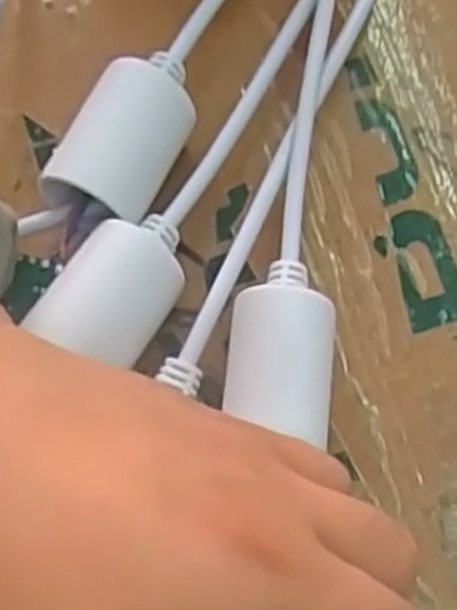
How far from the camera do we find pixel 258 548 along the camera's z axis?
14.8 centimetres

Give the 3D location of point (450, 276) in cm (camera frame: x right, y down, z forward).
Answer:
(6.6, -0.8, 24.0)

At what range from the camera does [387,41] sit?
271 mm

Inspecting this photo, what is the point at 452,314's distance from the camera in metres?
0.235

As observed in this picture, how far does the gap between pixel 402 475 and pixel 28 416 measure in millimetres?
112

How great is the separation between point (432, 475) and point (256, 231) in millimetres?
85

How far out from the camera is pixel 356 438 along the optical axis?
22.5cm

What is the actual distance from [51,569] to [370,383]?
12.0 cm

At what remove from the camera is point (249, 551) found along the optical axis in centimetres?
14.7

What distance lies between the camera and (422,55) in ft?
0.885

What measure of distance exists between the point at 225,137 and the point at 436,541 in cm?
13.1

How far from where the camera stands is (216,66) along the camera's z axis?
273 millimetres

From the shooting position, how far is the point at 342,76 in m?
0.266

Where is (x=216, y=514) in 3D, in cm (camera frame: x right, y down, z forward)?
(-0.2, 4.0, 15.0)

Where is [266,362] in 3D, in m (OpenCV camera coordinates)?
(0.010, 0.016, 0.217)

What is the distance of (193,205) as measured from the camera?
0.246 m
